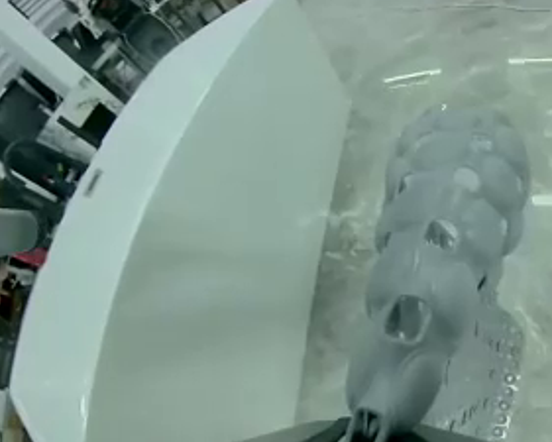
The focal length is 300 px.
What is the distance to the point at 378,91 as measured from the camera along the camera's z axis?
1.26 metres

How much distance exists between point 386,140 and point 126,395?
108.6cm

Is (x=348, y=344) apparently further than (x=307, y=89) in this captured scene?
No

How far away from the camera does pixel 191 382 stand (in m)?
0.54

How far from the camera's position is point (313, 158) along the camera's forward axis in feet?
3.29

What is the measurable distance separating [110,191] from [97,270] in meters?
0.24

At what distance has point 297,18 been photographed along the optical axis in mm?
983

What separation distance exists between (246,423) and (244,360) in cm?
15.4

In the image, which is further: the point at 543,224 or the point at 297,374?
the point at 297,374

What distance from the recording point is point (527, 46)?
911 mm

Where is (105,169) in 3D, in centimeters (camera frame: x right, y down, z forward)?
(-50.3, -15.6, 87.7)

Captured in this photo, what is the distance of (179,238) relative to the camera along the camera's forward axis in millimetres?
585

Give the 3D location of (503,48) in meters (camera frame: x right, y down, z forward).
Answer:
(0.920, -0.821, 0.979)

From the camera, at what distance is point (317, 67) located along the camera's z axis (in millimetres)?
1068

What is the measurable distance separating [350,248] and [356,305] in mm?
193

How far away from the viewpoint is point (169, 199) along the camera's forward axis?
1.899 ft

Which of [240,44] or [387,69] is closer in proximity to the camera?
[240,44]

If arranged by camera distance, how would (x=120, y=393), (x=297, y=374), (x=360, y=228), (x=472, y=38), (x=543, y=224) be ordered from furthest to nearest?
(x=472, y=38) → (x=360, y=228) → (x=297, y=374) → (x=543, y=224) → (x=120, y=393)

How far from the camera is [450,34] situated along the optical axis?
1.22m

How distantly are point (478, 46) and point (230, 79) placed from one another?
1.15 m

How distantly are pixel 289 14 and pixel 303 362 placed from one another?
3.682ft

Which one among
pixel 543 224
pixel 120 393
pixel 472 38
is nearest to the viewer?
pixel 120 393

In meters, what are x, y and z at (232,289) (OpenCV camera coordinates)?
(-0.101, 0.152, 0.673)
